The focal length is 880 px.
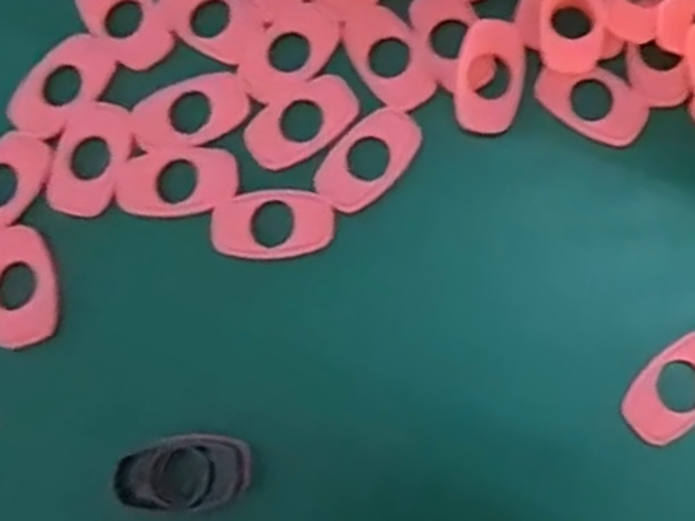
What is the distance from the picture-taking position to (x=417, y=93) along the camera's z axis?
0.826 ft

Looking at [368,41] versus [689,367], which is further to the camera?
[368,41]

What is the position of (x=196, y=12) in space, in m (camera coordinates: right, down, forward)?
(-0.044, -0.075, 0.269)

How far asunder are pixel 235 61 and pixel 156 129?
0.030 metres

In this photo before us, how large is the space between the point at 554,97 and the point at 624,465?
129mm

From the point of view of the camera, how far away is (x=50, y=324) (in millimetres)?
271

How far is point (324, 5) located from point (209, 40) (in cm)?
3.5

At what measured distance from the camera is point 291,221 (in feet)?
0.837

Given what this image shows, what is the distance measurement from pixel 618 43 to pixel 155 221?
0.141 m

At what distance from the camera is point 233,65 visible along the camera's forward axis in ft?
0.857

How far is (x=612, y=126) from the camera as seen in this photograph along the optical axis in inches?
9.42

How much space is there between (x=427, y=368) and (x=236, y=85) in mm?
103

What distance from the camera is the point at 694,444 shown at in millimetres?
286

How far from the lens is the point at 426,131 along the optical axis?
0.252 metres

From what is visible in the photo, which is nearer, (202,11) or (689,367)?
(689,367)

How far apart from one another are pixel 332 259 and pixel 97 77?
0.087 metres

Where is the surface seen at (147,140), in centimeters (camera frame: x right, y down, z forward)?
(-5.5, -3.6, 26.6)

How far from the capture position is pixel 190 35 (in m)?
0.268

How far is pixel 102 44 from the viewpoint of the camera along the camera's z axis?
26.9 cm

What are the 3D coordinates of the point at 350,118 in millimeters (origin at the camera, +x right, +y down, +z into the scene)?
(2, -41, 255)
